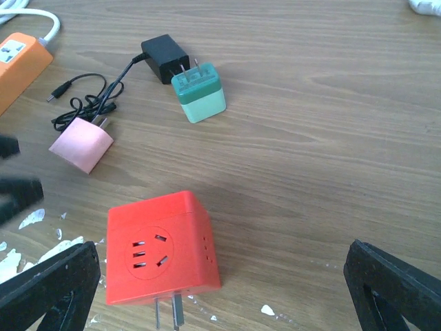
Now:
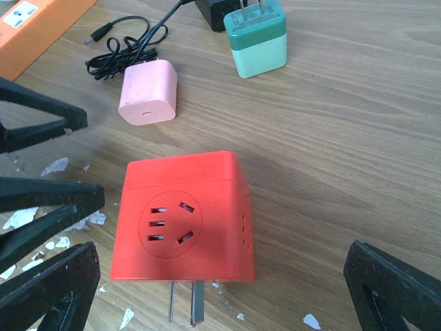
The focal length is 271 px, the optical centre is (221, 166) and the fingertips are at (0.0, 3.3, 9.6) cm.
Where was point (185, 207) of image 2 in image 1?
[159, 238]
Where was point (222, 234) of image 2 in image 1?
[190, 254]
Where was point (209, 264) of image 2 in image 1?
[183, 277]
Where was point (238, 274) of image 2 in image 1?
[204, 281]
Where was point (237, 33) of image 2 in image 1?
[183, 92]
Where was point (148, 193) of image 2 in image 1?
[128, 231]
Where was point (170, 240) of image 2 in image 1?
[151, 265]
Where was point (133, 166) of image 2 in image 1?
[113, 212]
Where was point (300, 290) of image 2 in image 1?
[256, 288]
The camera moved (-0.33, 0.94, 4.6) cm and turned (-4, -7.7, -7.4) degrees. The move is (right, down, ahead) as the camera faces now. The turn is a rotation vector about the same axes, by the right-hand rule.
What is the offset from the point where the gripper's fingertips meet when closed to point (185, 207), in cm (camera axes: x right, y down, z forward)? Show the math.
In image 1: (159, 238)
Lens distortion: small
With the camera's turn undone = (159, 238) rotated by (4, 7.7, 7.4) degrees = (190, 211)
Parallax in x = 190 − 185 = 5 px, too small to triangulate
Depth by eye ≈ 12.5 cm
Right of the camera = (x − centre x) × depth / focal length = (185 − 221) × 12.5 / 271 = -1.7 cm
Down from the camera = (y − centre y) × depth / focal length = (207 − 166) × 12.5 / 271 = 1.9 cm
Offset = (right, down, depth) − fingertips = (-1.7, 1.9, 12.5) − (0.0, 3.3, 9.6) = (-1.7, -1.4, 2.9) cm
Between the fingers? no
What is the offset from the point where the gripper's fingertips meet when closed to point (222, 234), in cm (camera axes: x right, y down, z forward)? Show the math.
In image 1: (190, 254)
Lens distortion: small
With the camera's turn undone = (190, 254) rotated by (4, 7.7, 7.4) degrees = (217, 231)
Parallax in x = 217 − 222 = -5 px, too small to triangulate
Depth by eye ≈ 11.5 cm
Right of the camera = (x − centre x) × depth / focal length = (222 − 221) × 11.5 / 271 = 0.0 cm
Down from the camera = (y − centre y) × depth / focal length = (234 − 166) × 11.5 / 271 = 2.9 cm
Offset = (right, down, depth) − fingertips = (0.0, 2.9, 11.5) − (0.0, 3.3, 9.6) = (0.0, -0.4, 1.9) cm
Between the fingers? no
